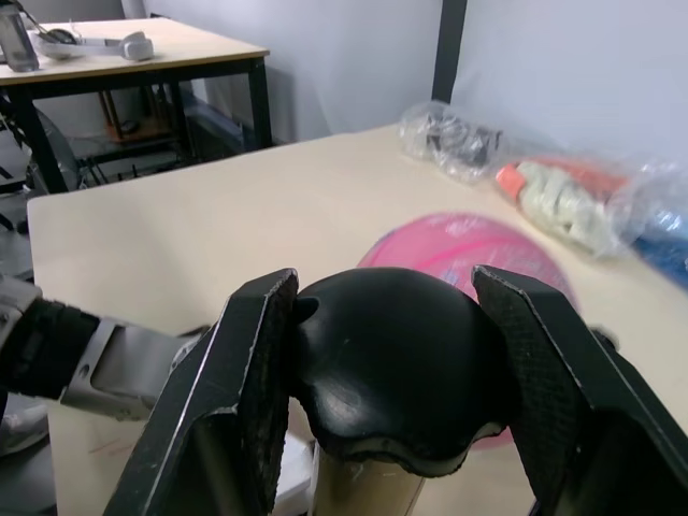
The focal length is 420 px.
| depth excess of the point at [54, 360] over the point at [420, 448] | 7.9 inches. |
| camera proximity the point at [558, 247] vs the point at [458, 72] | The point at [558, 247]. |
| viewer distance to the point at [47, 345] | 10.4 inches. |
